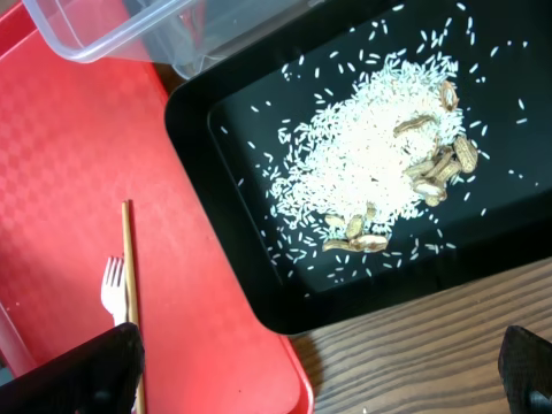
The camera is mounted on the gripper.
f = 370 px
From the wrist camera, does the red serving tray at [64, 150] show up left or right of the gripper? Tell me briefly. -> Easy: left.
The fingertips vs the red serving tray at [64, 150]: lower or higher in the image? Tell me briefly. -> The fingertips are lower in the image.
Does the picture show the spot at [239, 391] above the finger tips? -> No.
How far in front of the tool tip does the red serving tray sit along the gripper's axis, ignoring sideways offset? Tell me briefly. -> About 235mm, forward only.
